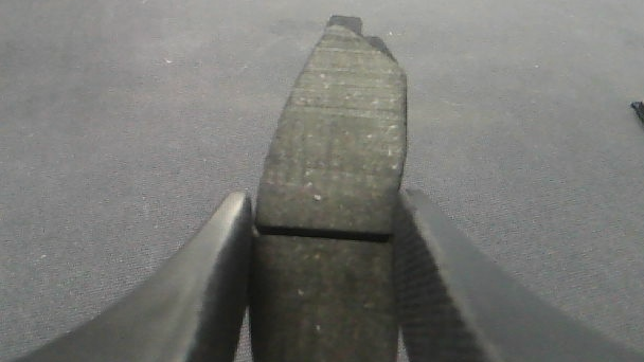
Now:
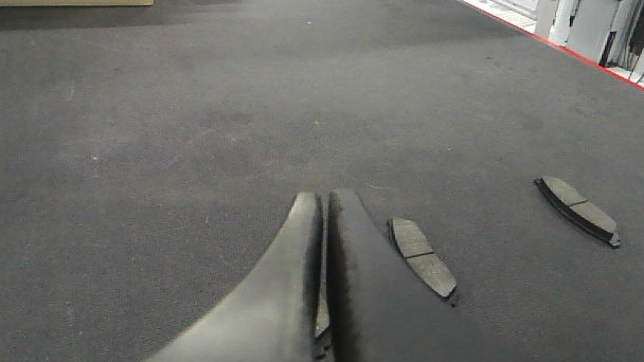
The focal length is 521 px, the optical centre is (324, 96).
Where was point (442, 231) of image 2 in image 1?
[522, 152]
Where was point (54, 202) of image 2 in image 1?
[131, 102]
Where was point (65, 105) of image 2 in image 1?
[140, 8]
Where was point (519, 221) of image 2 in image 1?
[611, 147]
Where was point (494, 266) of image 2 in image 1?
[578, 192]
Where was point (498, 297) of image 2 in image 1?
[580, 225]
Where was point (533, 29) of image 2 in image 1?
out of view
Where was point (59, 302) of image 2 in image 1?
[136, 196]
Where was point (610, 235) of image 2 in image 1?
out of view
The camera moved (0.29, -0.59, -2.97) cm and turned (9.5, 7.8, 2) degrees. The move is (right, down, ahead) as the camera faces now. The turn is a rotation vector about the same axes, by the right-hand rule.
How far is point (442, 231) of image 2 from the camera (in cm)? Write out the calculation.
Same point in image 1: (522, 152)
Lens distortion: small
With the camera's turn undone = (522, 152) rotated by (-9.5, -7.8, -2) degrees = (452, 232)
Disparity in x = 452 - 442 = 10 px
Pixels from centre = 452 - 324 = 128 px
Depth = (focal length * move right - pixels from centre * move ahead) / disparity = (521 * 0.29 - 128 * (-2.97)) / 10 = (151.09 - (-380.16)) / 10 = 531.25 / 10 = 53.1 cm
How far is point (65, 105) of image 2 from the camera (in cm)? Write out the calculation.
Same point in image 1: (140, 8)
Lens distortion: small
With the camera's turn undone = (140, 8) rotated by (-9.5, -7.8, -2) degrees = (57, 101)
Disparity in x = 57 - 65 = -8 px, too small to triangulate
Depth by eye ~ 69.5 cm
